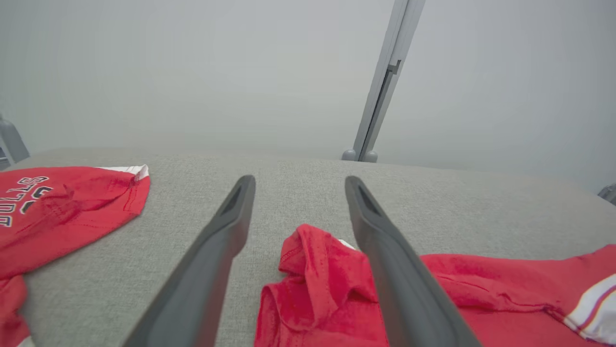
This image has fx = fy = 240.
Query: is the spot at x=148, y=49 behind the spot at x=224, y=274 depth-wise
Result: Yep.
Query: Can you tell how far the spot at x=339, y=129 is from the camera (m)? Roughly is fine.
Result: 0.67 meters.
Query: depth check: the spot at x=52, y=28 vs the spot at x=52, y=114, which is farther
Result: The spot at x=52, y=114.
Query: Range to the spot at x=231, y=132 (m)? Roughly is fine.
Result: 0.65 meters.
